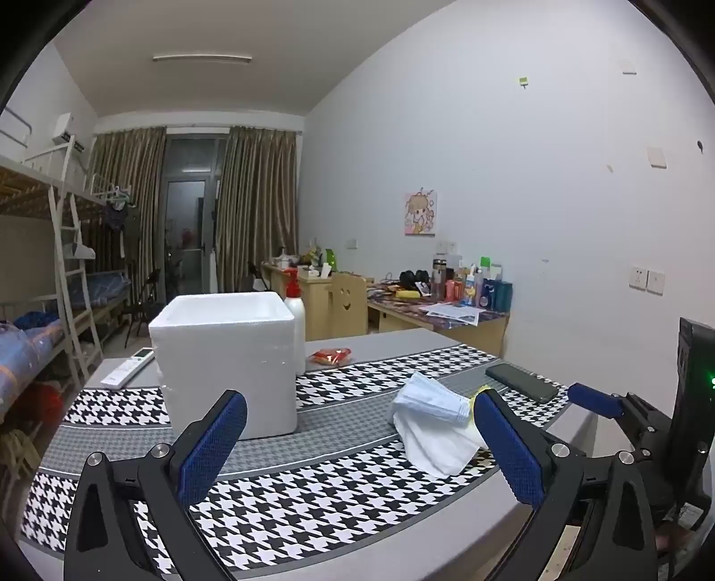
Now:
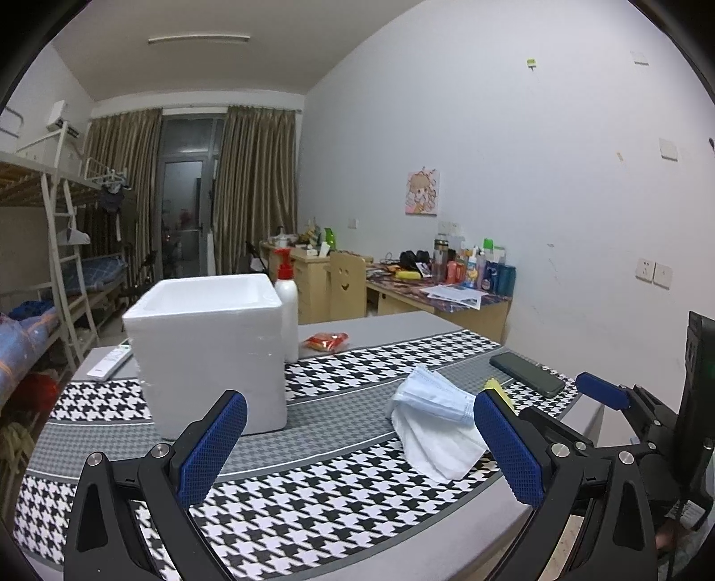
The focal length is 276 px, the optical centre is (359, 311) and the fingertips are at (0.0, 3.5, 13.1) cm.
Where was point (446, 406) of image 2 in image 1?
[442, 407]
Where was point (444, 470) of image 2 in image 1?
[442, 466]
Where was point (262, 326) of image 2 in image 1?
[277, 337]
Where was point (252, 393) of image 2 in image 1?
[263, 399]
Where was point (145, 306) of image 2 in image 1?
[167, 317]
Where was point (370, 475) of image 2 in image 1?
[374, 471]
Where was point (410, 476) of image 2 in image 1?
[410, 472]
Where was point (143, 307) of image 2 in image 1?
[165, 318]
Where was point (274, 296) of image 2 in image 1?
[285, 310]
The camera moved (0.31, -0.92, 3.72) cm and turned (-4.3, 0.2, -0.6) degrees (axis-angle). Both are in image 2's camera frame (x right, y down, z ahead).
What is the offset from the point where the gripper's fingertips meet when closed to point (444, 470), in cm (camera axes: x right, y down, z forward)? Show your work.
Same point in image 1: (442, 466)
Lens distortion: large, but it mostly cancels out here
With the camera's turn undone = (442, 466) rotated by (4.3, -0.2, 0.6) degrees = (436, 440)
Disparity in y = 440 - 470 = -30 px
Pixels from centre = 440 - 311 = 129 px
Depth = (focal length * move down - pixels from centre * move ahead) / disparity = (276 * (-0.92) - 129 * 3.72) / (-30) = (-253.92 - 479.88) / (-30) = -733.8 / (-30) = 24.5 cm
Right of the camera ≈ 8.9 cm
Down from the camera ≈ 16.7 cm
Offset = (right, down, depth) - fingertips = (8.9, 16.7, 24.5) - (0.0, 3.5, 13.1) = (8.9, 13.2, 11.4) cm
Between the fingers? no
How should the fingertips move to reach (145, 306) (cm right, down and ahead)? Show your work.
Same point in image 1: (167, 317)
Lens distortion: too large to triangulate
Estimated depth ≈ 23.5 cm
Right of the camera ≈ -23.4 cm
Down from the camera ≈ -0.6 cm
Offset = (right, down, depth) - fingertips = (-23.4, -0.6, 23.5) - (0.0, 3.5, 13.1) = (-23.4, -4.1, 10.4) cm
Between the fingers? no
